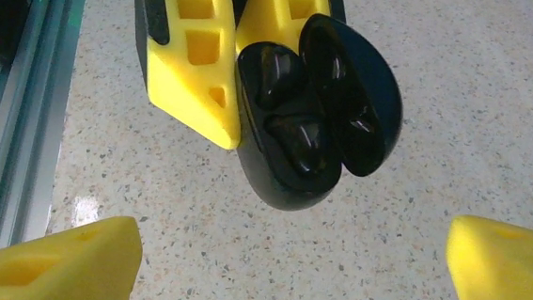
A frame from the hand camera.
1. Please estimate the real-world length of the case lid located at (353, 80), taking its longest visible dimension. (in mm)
Roughly 42 mm
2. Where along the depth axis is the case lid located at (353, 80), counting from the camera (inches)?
Roughly 3.7 in
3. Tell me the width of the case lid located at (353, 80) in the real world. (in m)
Roughly 0.022 m
